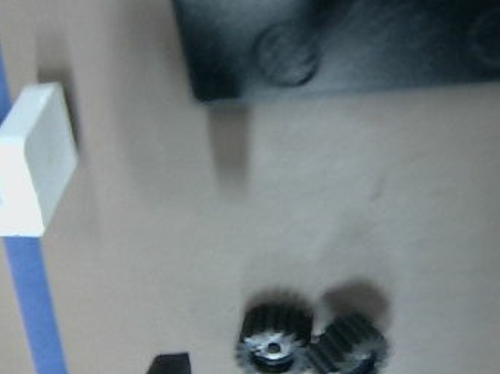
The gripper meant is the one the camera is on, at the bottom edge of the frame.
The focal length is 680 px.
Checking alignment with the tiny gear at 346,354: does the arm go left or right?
left
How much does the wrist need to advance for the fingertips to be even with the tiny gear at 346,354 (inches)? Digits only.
0.9
